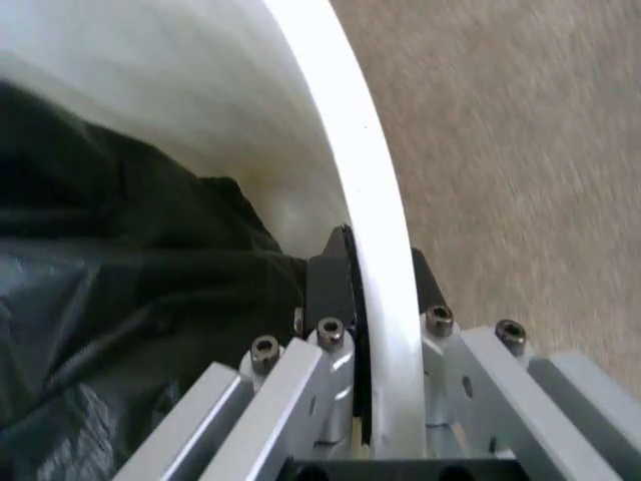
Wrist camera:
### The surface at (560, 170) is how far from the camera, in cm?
It's about 32.4 centimetres away.

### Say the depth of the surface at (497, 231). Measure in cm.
It's 33.8 centimetres away.

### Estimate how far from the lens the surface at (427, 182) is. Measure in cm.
It's 35.9 centimetres away.

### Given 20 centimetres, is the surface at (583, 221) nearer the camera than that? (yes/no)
No.

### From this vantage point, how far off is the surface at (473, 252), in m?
Close to 0.344 metres.

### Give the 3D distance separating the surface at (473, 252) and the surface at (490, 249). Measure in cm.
I'd say 1.7 centimetres.

